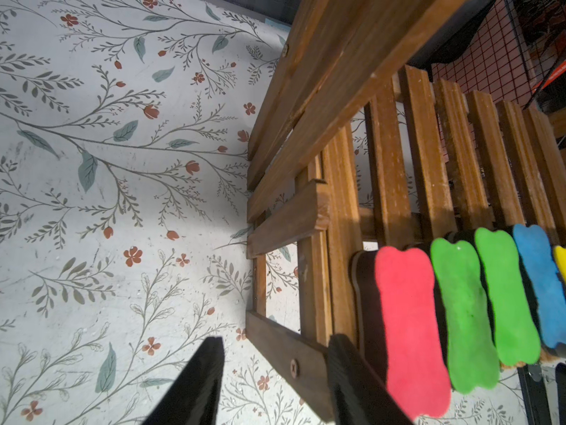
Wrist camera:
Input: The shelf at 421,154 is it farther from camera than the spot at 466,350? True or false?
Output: True.
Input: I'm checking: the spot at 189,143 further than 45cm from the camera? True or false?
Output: False.
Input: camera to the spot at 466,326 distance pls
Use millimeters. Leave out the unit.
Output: 116
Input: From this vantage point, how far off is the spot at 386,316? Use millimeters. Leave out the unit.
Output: 102
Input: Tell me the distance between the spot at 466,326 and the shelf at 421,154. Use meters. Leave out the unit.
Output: 0.104
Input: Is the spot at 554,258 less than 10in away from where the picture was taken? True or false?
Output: True.
